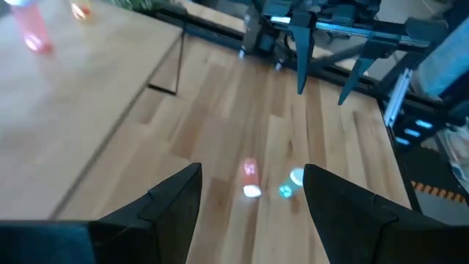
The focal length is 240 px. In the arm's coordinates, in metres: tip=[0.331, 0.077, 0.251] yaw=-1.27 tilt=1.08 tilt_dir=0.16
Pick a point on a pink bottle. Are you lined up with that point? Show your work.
Pink bottle: at (33, 33)
Where the gripper would land if lowered straight down: below the picture
Error right in the picture ≈ -0.223 m
Error up in the picture ≈ 0.201 m
Picture right, in the arm's axes = (cos(yaw), sin(yaw)) = (cos(-1.27), sin(-1.27)) = (0.296, -0.955)
Picture up, in the arm's axes = (-sin(yaw), cos(yaw)) = (0.955, 0.296)
Move = error right · picture right + error up · picture up = -0.223 · (0.296, -0.955) + 0.201 · (0.955, 0.296) = (0.126, 0.272) m
Goal = tip + move = (0.331, 0.077) + (0.126, 0.272) = (0.457, 0.349) m
Length of the move = √(0.126² + 0.272²) = 0.300 m
Lined up (within 0.02 m)? 0.300 ≥ 0.02, so no
